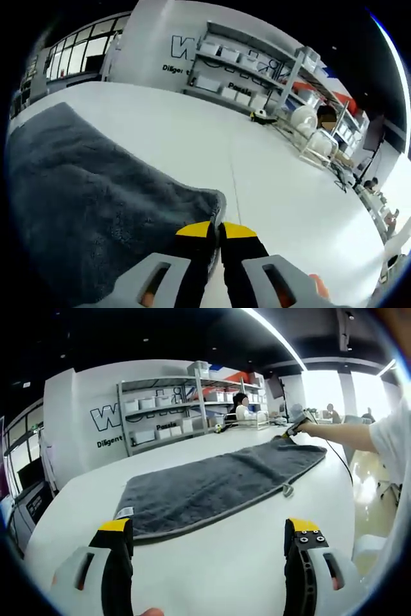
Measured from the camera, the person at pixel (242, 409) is 50 inches away.
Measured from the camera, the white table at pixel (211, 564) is 5 inches away.
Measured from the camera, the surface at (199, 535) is 7 inches away.
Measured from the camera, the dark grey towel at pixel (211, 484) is 13 inches away.
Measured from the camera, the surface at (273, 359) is 132 inches away.
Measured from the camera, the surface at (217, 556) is 6 inches away.
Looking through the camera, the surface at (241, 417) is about 50 inches away.
